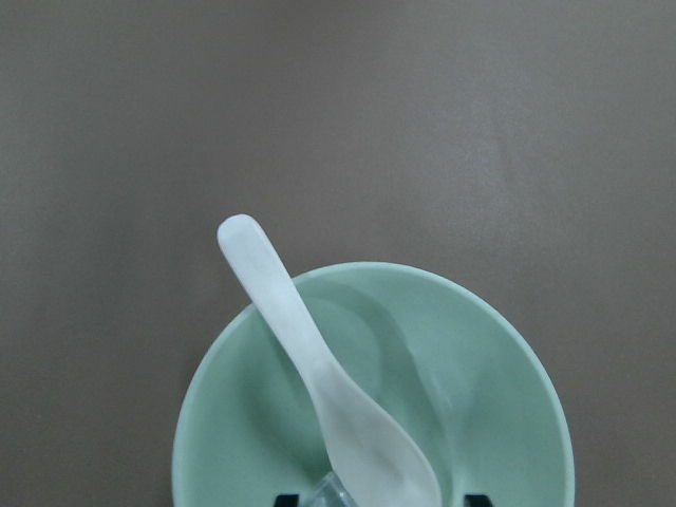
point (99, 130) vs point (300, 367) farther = point (99, 130)
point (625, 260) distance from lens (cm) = 25.0
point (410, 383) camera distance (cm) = 21.9
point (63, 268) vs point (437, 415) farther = point (63, 268)
